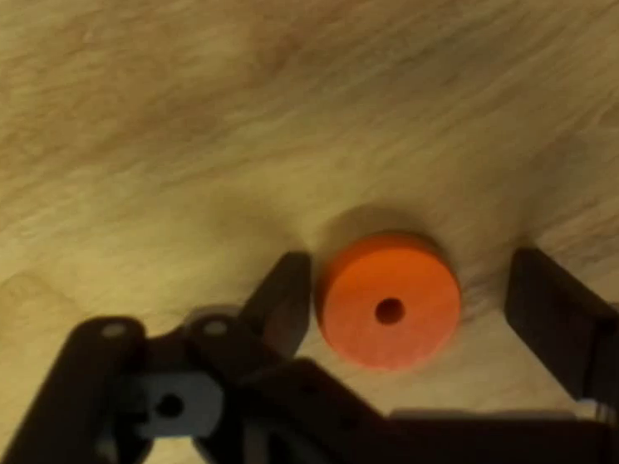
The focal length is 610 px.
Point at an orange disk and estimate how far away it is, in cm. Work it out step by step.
Pixel: (387, 297)
Endpoints: (328, 342), (445, 264)
Size in the image = √((445 - 328)² + (342 - 264)²) = 141 px
Actual size ≈ 3.5 cm
Distance = focal length · actual size / size in the image = 610 · 3.5 / 141 = 15.1 cm
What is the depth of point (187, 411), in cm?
11.4
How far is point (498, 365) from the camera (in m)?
0.173
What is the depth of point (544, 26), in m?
0.143
